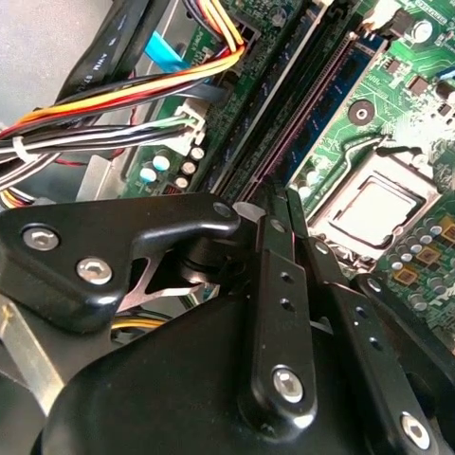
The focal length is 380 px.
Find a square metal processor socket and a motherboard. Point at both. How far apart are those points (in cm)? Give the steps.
Square metal processor socket: at (387, 196), depth ≈ 18.9 cm
Motherboard: at (374, 106), depth ≈ 16.7 cm
Gap across the image ≈ 4.1 cm
Depth gap = 18.9 - 16.7 = 2.2 cm
Straight-line distance = √(gap across the image² + depth gap²) = √(4.1² + 2.2²) = 4.7 cm
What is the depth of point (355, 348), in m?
0.081
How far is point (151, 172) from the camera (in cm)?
18.2
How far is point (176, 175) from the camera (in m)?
0.182
